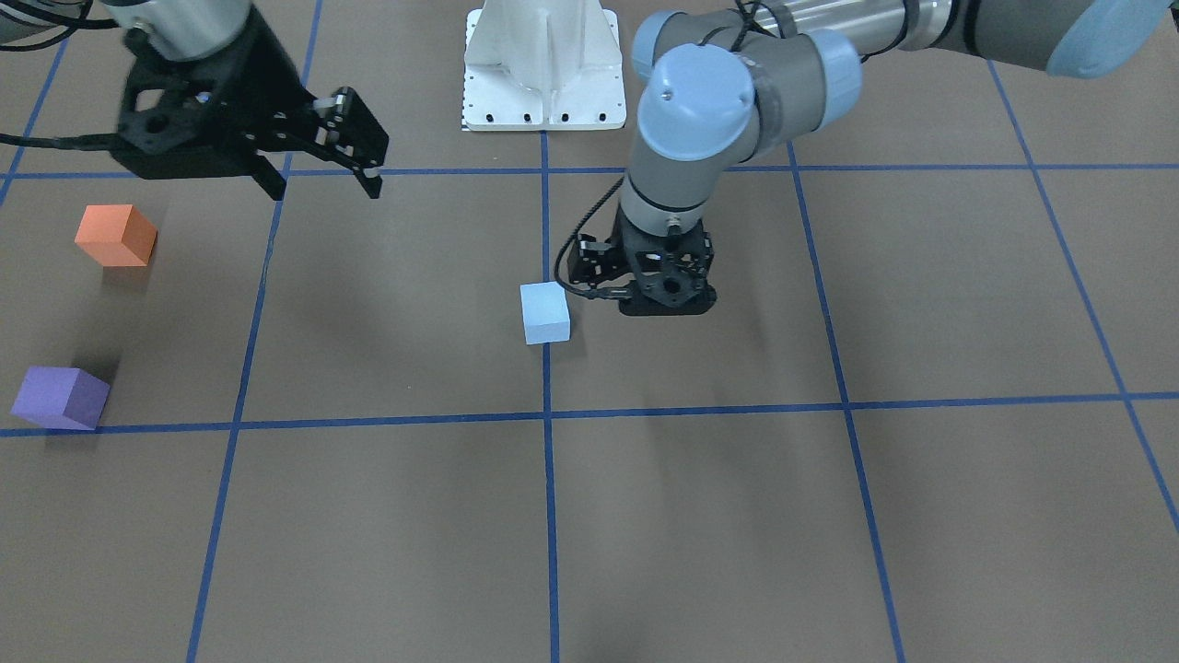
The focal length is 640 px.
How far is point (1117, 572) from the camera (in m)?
0.79
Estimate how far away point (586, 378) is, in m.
0.85
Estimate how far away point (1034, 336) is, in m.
0.92
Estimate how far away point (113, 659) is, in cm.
69.8
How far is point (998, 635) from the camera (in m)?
0.75
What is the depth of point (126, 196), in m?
0.94
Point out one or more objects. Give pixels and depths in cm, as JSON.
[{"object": "orange foam block", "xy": [117, 235], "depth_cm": 84.4}, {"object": "purple foam block", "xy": [48, 397], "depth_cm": 75.0}]
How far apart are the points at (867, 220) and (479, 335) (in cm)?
61.9
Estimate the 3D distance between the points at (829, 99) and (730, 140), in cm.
10.6
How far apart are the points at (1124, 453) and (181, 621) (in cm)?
119.0
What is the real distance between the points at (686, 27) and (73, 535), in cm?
88.2
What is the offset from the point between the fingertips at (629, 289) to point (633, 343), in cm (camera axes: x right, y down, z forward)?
1.4, 6.3, 14.7
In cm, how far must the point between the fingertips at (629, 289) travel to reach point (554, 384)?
19.0
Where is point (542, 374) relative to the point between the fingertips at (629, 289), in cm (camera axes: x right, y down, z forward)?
-11.1, 10.5, 12.1
